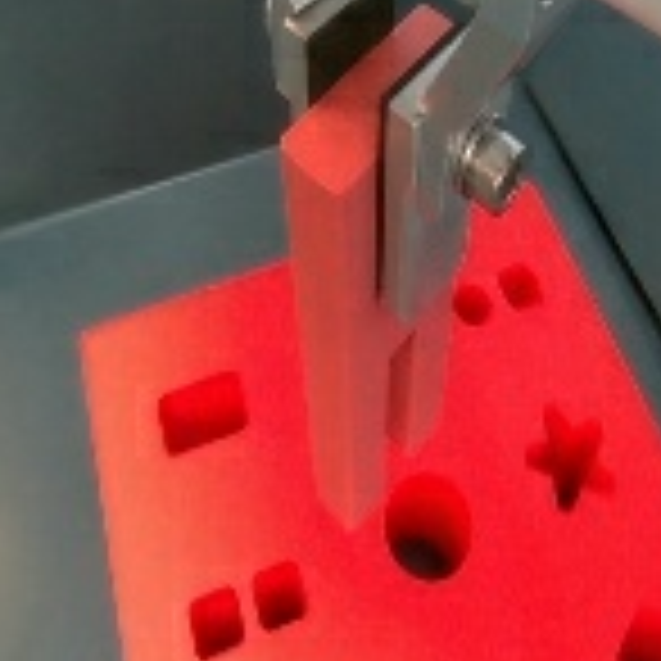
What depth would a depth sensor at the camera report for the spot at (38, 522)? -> 33.0 centimeters.
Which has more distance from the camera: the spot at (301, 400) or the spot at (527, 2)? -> The more distant is the spot at (301, 400).
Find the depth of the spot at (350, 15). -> The camera is 12.7 centimeters from the spot at (350, 15).
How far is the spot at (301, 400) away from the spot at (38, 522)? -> I get 13.5 centimeters.
